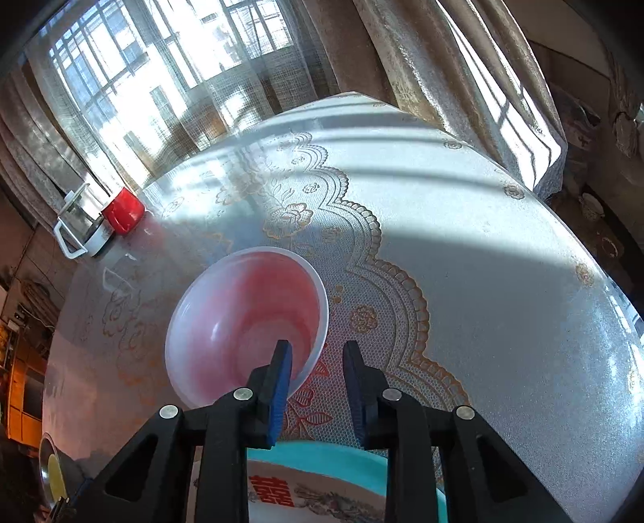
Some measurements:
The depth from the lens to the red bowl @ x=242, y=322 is 19.3 centimeters.
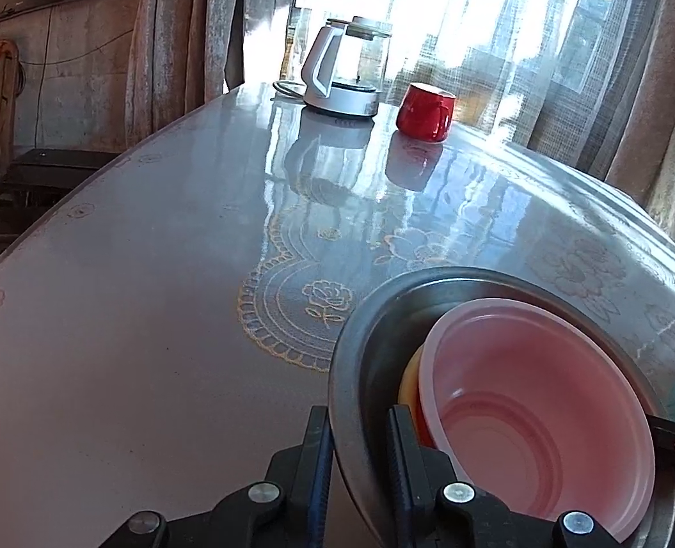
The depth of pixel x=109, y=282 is 22.8 centimeters.
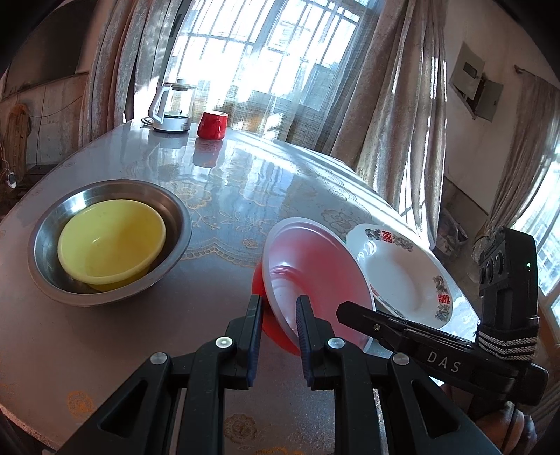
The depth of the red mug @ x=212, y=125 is 55.2 centimeters.
